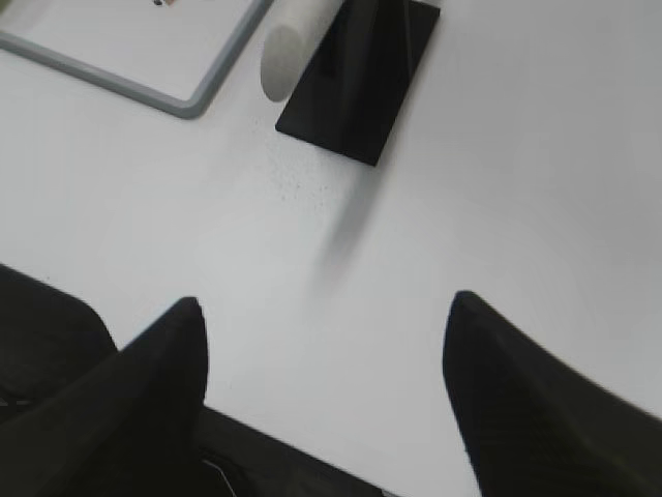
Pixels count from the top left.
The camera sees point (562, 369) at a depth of 0.09 metres.
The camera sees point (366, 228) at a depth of 0.34 metres.
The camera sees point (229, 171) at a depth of 0.36 metres.
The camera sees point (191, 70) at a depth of 0.39 metres.
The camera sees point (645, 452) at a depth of 0.06 metres.
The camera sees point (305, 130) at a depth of 0.37 metres.
